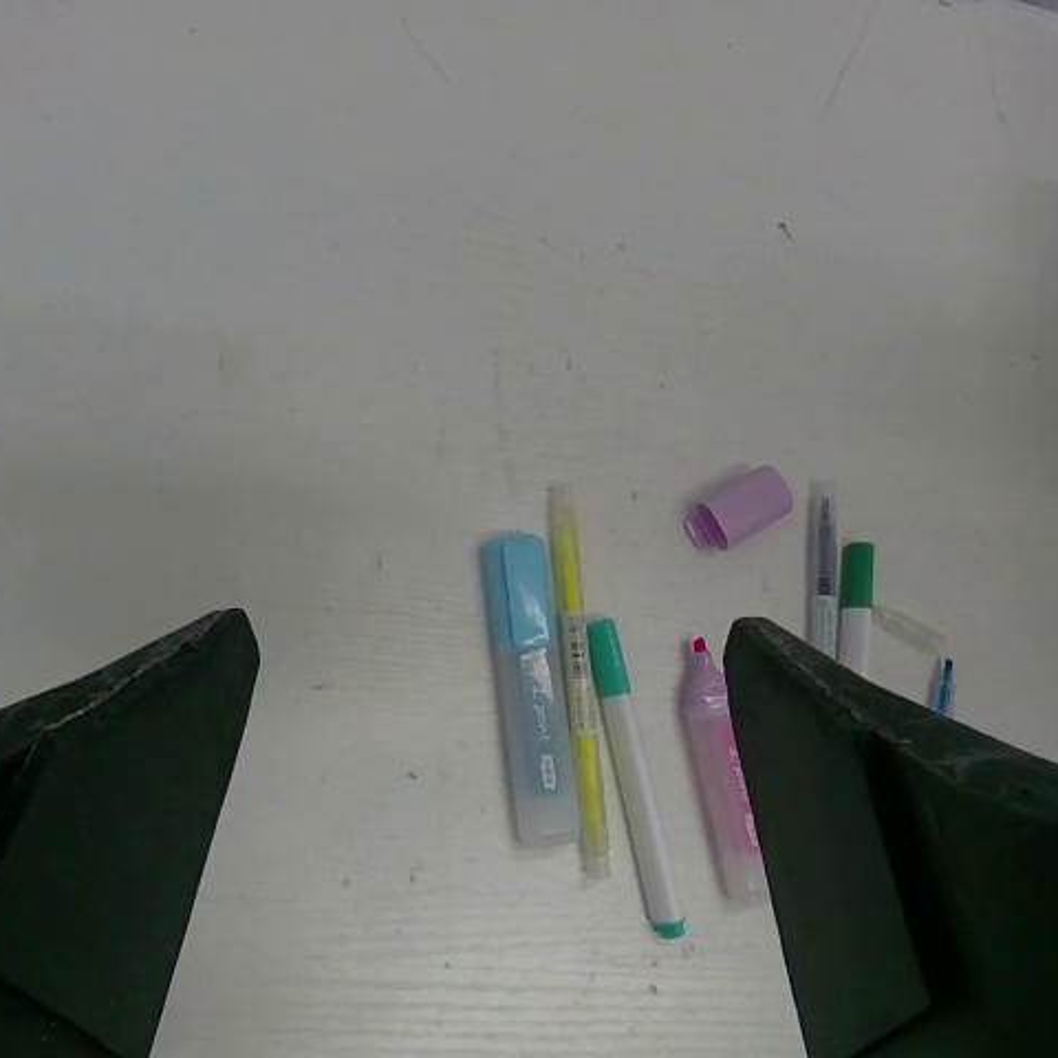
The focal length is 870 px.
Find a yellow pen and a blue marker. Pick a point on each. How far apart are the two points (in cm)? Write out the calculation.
Yellow pen: pixel (565, 523), depth ~ 35.5 cm
Blue marker: pixel (521, 611), depth ~ 33.1 cm
Offset across the image ~ 3.9 cm
Depth offset = 35.5 - 33.1 = 2.4 cm
Straight-line distance = sqrt(offset across the image**2 + depth offset**2) = sqrt(3.9**2 + 2.4**2) = 4.6 cm
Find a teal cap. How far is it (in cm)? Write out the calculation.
Position in the image: (609, 666)
Edges: (596, 619), (615, 694)
Apparent size = sqrt((615 - 596)**2 + (694 - 619)**2) = 77 px
Physical size ~ 3.0 cm
Distance = focal length * physical size / apparent size = 870 * 3.0 / 77 = 33.9 cm
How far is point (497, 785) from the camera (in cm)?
32.7
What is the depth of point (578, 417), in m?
0.370
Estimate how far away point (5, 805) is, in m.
0.080
